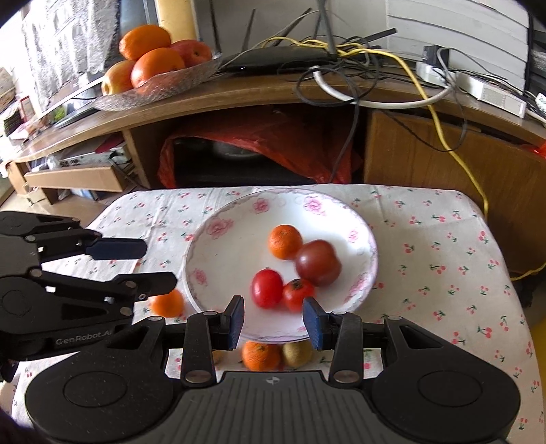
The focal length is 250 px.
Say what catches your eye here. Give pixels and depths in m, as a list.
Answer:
- brownish-green fruit [298,353]: 0.179 m

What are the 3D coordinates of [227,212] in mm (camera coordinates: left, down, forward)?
(54, -32, 284)

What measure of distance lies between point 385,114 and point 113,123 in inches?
16.04

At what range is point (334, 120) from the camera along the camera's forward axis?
0.46 meters

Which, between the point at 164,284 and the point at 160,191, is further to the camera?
the point at 160,191

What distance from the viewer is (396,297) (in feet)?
0.71

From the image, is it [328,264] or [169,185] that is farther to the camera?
[169,185]

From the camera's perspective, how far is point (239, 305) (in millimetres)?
126

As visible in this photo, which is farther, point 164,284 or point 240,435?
point 164,284

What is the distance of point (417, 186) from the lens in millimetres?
315

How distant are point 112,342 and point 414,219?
0.31 metres

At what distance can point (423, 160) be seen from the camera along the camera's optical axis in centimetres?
28.6

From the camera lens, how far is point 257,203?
29.4 cm

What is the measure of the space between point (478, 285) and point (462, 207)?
0.384 feet

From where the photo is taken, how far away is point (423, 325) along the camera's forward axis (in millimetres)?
191

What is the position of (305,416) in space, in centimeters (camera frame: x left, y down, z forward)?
(-0.6, 3.5, 4.1)

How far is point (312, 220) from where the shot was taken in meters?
0.28

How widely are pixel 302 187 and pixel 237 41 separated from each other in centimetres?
45.2
